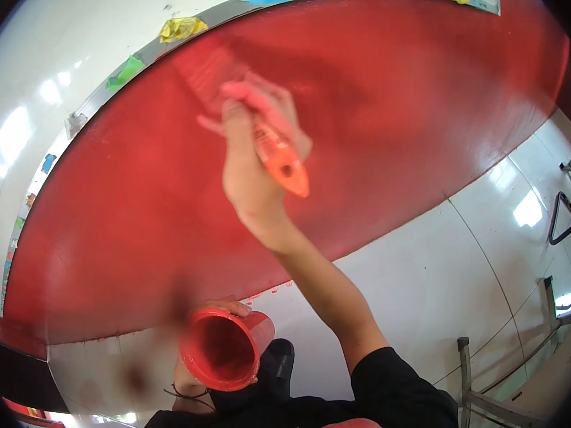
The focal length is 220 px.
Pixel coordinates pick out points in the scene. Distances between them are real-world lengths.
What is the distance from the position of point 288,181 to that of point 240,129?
55 mm

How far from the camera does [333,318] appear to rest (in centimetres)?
28.7

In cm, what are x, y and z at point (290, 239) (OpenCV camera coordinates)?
(0.5, 2.6, 22.0)

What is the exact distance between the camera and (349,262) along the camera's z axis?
74.3 cm

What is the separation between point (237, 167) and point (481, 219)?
948 mm

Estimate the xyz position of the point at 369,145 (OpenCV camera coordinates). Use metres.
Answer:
(0.145, -0.119, 0.346)

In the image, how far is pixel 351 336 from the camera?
0.27m

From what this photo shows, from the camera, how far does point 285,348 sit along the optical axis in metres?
0.61

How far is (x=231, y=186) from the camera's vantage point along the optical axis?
0.573 ft

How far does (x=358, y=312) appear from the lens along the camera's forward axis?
0.27 meters

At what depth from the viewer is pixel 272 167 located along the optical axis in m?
0.17

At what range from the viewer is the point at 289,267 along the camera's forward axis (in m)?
0.24

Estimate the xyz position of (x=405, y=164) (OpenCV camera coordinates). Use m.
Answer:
(0.275, -0.113, 0.440)

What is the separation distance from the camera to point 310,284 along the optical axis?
0.25m
